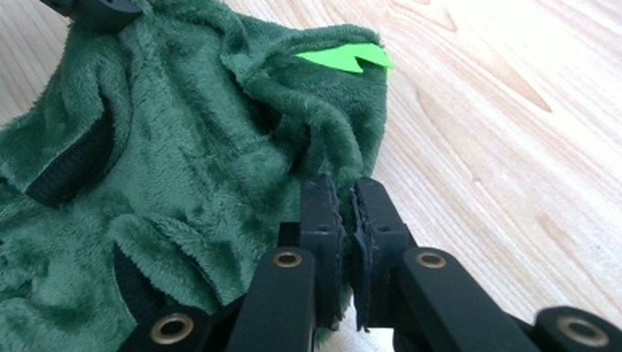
distance from camera to point 175,293 (centimetres): 10
range to the plush garment at 179,150 (centimetres): 12
depth at the green tag at 347,57 (centimetres): 12
lens-to-point 508,130 distance (centimetres): 19
point 306,274/point 77,113 closer to camera: point 306,274
closer to camera (point 589,283 vs point 190,196): point 190,196
point 233,245 camera distance (centimetres): 11
